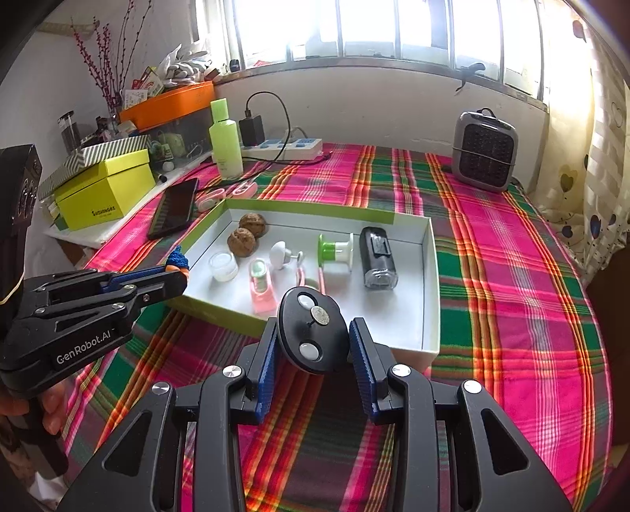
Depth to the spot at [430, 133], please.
~49.7 centimetres
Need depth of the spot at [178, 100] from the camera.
~41.5 centimetres
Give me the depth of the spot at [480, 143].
~29.1 centimetres
